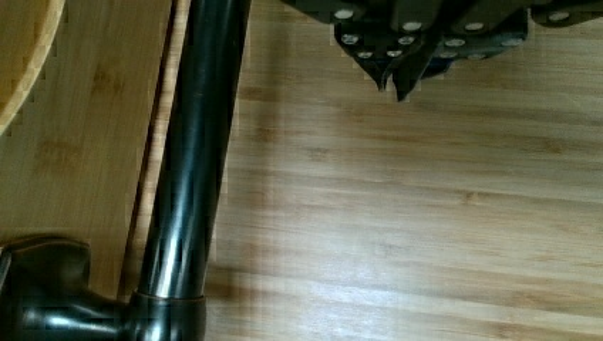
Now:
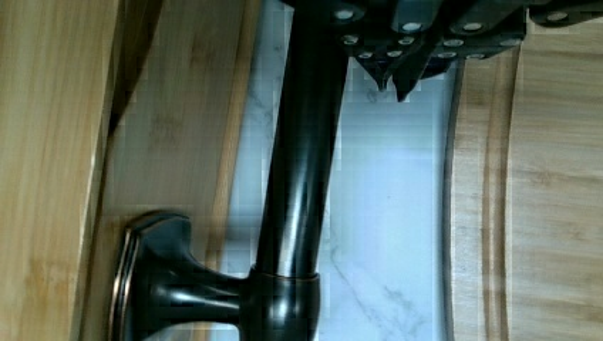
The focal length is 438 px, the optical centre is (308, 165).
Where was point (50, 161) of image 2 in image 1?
out of view
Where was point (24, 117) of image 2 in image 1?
out of view
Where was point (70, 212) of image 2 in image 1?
out of view
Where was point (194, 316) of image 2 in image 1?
moved
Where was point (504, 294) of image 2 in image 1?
hidden
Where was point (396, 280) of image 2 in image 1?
out of view
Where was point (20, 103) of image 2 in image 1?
out of view
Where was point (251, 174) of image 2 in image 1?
out of view
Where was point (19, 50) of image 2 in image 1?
out of view
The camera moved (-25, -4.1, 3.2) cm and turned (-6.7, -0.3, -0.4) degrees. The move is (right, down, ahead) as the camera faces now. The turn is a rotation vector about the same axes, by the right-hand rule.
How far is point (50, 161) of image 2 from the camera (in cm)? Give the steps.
In image 1: out of view, so can't triangulate
Depth ≈ 11.1 cm
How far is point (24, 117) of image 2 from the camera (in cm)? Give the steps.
In image 1: out of view, so can't triangulate
Depth ≈ 11.2 cm
